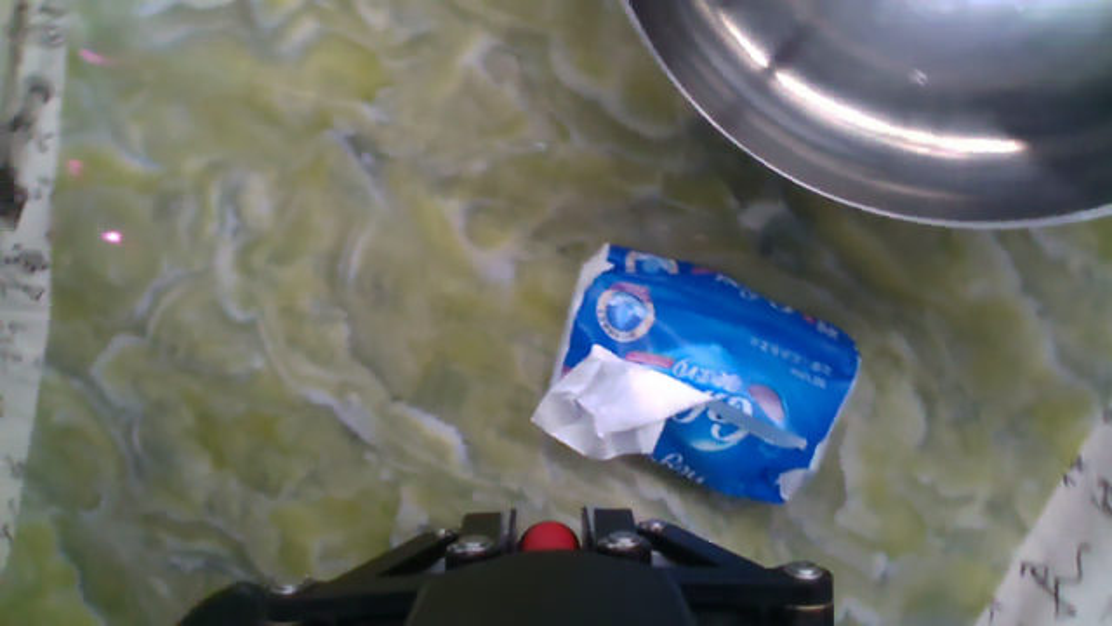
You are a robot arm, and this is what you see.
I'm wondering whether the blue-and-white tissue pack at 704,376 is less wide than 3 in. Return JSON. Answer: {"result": false}
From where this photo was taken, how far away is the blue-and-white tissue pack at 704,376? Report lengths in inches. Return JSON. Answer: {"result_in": 16}
